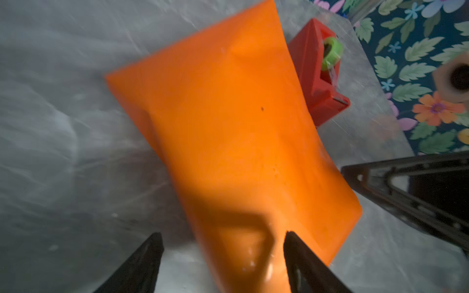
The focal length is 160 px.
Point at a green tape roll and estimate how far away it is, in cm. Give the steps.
Position in the image: (333, 46)
Edge pixels: (324, 53), (342, 55)
Apparent size = √((342 − 324)² + (55 − 53)²) = 18 px
Physical size ≈ 2.7 cm
Distance = focal length × physical size ÷ apparent size = 160 × 2.7 ÷ 18 = 24.0 cm
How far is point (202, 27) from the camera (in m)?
0.251
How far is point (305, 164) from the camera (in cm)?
13.3
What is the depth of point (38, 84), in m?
0.145
